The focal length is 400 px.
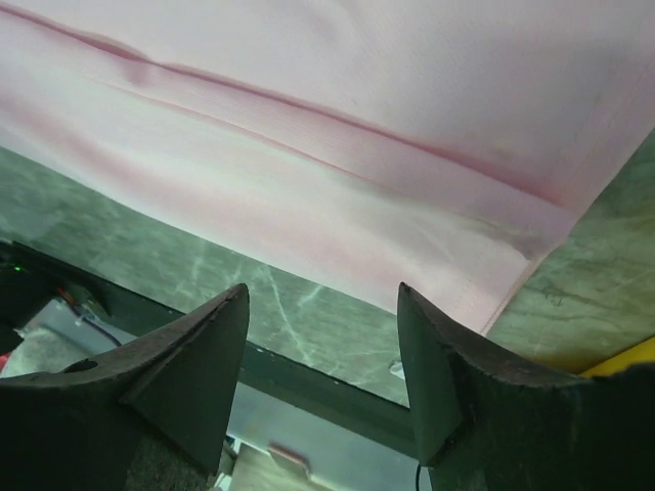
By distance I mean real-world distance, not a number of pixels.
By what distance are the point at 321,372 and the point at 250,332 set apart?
74 mm

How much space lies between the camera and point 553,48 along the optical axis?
0.11 meters

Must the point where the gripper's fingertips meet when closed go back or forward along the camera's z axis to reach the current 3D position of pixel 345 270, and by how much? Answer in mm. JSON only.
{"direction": "forward", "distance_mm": 81}

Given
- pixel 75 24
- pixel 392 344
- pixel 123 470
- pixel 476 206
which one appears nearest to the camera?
pixel 123 470

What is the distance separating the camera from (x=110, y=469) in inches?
2.52

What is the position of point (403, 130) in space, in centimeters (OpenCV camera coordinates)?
(2.5, -4.2, 14.8)

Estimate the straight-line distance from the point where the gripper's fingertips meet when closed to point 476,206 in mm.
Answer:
68

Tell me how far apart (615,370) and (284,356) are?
264 mm

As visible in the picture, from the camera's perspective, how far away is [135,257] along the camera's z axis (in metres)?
0.34

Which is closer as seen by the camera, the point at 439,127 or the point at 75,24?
the point at 439,127

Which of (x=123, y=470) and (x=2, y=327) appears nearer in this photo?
(x=123, y=470)

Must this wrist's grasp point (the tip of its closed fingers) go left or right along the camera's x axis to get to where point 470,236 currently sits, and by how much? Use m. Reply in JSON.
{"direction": "right", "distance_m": 0.063}

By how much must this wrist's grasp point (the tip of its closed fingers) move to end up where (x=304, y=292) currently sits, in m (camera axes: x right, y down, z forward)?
(-0.015, 0.014, 0.117)

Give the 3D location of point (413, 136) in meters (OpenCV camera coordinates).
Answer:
(0.029, -0.040, 0.149)

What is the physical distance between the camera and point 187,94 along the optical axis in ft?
0.59

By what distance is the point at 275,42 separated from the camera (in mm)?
143

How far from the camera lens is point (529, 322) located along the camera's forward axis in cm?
19.8

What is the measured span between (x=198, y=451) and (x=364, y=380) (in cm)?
25.2

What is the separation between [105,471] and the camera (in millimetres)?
63

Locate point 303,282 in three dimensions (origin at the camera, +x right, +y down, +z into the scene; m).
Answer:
(-0.021, 0.025, 0.258)

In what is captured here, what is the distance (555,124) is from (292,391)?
375 mm

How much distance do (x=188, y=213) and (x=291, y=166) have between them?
9.8 cm

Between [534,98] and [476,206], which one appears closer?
[534,98]

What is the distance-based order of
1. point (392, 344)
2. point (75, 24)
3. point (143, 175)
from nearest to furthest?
point (75, 24) → point (143, 175) → point (392, 344)

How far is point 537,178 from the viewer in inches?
5.53

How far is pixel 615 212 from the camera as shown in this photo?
138 millimetres

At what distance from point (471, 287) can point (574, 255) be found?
0.05 meters
